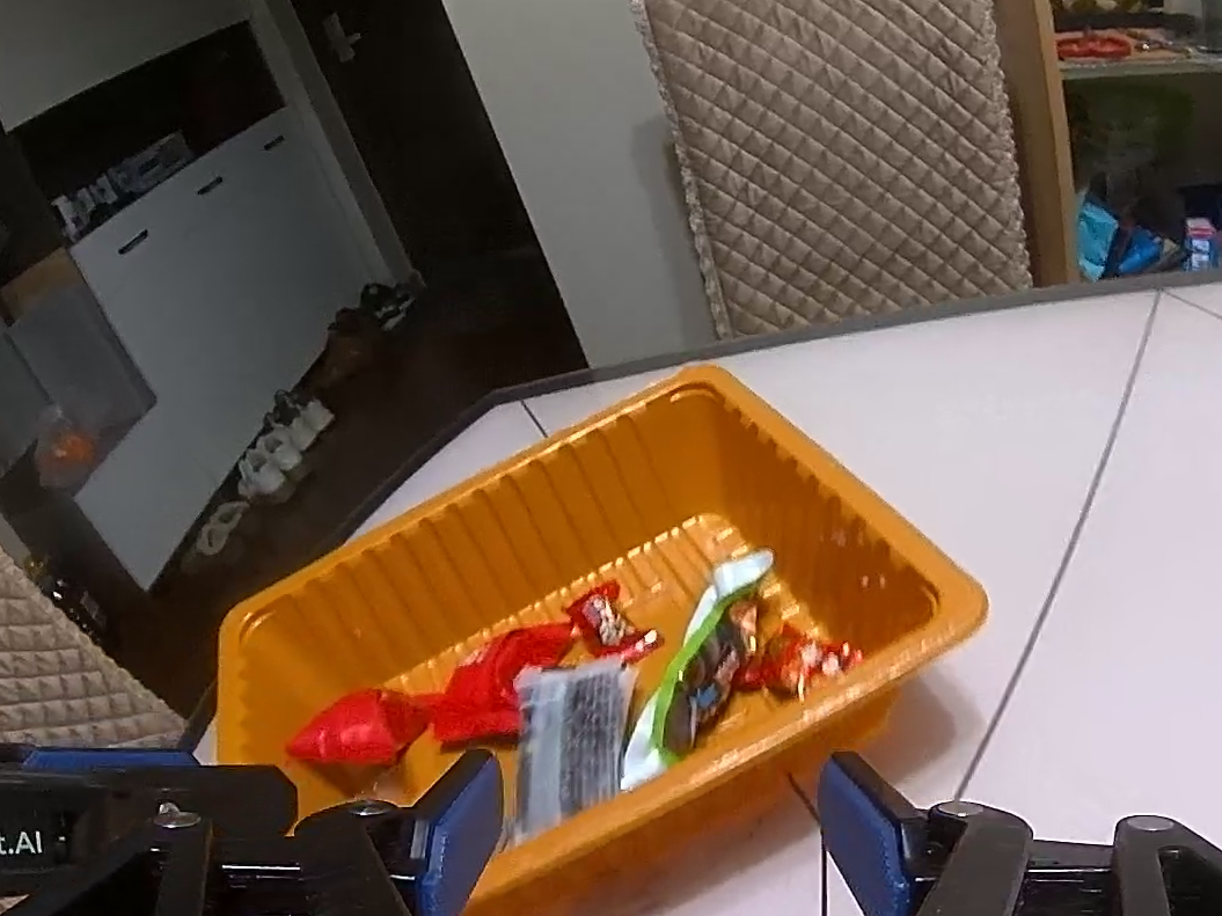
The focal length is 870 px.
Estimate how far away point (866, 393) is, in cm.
48.0
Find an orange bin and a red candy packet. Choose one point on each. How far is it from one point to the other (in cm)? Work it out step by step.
Orange bin: pixel (685, 478), depth ≈ 42.5 cm
Red candy packet: pixel (601, 625), depth ≈ 37.3 cm
Difference in the image plane ≈ 7.8 cm
Depth difference = 42.5 − 37.3 = 5.2 cm
Total distance = √(difference in the image plane² + depth difference²) = √(7.8² + 5.2²) = 9.4 cm
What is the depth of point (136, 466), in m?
1.95
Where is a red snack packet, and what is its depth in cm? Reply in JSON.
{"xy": [370, 724], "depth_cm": 34.3}
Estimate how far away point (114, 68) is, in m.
1.80
